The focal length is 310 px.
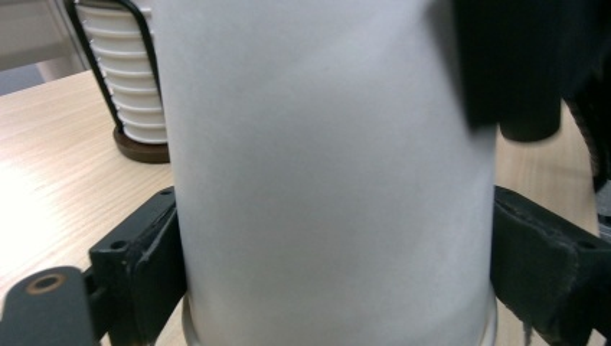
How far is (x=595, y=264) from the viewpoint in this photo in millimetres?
60

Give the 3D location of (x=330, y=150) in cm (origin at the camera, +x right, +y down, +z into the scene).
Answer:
(0.4, -0.4, 5.2)

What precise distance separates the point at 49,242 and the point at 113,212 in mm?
40

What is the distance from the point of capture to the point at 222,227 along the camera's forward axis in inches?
2.42

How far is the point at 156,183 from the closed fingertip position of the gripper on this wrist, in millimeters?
189

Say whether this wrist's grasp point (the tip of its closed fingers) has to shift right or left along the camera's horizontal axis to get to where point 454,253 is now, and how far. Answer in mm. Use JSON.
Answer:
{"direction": "right", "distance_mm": 21}

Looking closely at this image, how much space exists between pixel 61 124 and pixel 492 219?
394 mm

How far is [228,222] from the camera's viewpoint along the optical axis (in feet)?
0.199

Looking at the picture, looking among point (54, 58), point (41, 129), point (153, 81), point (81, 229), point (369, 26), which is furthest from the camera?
point (54, 58)

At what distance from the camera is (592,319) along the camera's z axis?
0.064 meters

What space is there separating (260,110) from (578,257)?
0.066 metres

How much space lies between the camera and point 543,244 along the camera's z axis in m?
0.066

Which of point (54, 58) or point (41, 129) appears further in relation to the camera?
point (54, 58)

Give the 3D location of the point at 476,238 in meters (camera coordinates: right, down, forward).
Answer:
(0.037, 0.014, 0.067)

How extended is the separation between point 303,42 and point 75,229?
0.768 ft

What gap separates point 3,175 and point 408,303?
0.335 m

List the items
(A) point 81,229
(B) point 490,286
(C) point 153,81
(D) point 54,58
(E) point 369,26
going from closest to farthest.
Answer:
(E) point 369,26 < (B) point 490,286 < (A) point 81,229 < (C) point 153,81 < (D) point 54,58

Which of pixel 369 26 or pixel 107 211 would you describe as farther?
pixel 107 211

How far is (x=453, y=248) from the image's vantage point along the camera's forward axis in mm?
63

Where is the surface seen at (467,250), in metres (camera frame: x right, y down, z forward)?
(0.034, 0.016, 0.066)

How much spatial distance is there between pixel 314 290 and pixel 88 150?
30.6 cm

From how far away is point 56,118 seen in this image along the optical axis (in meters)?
0.334

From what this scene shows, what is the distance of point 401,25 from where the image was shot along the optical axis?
1.86 inches

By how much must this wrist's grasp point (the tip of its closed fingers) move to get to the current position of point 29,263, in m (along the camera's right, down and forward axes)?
(-0.179, 0.048, 0.077)

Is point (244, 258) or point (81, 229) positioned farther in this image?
point (81, 229)

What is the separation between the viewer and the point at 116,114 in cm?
27.4

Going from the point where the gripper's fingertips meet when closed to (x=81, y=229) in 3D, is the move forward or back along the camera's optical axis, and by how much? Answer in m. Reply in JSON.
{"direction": "forward", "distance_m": 0.098}
